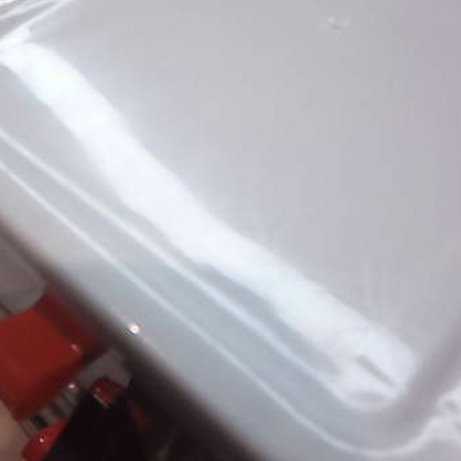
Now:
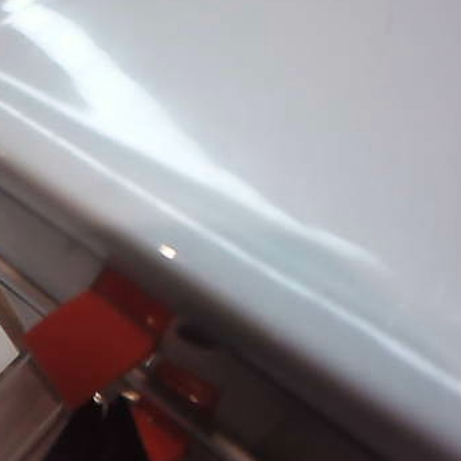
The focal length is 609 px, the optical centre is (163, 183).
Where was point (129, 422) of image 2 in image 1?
on the gripper
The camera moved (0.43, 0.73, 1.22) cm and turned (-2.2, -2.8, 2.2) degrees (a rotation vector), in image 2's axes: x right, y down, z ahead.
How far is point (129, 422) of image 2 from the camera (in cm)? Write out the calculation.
In image 1: it moves with the camera, so can't triangulate
Depth: about 8.8 cm
